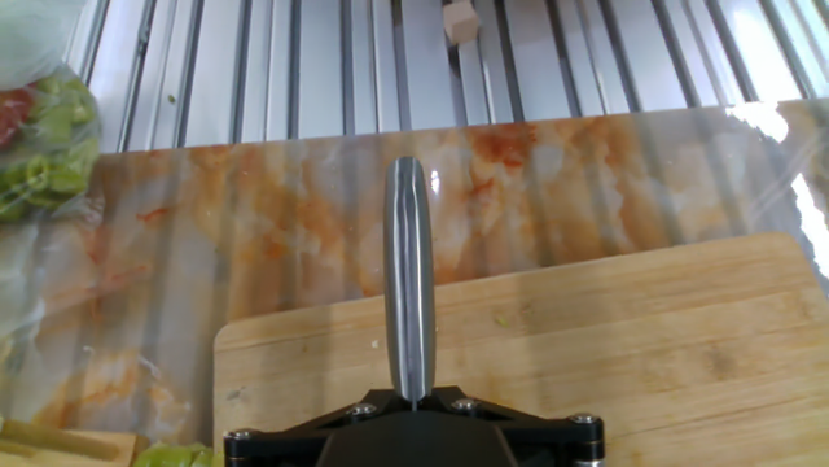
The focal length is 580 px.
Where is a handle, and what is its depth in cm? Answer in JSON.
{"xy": [407, 231], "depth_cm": 16.4}
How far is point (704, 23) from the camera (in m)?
0.445
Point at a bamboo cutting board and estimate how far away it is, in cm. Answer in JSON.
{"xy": [666, 339], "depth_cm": 32.0}
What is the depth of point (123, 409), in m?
0.334
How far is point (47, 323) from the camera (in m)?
0.361
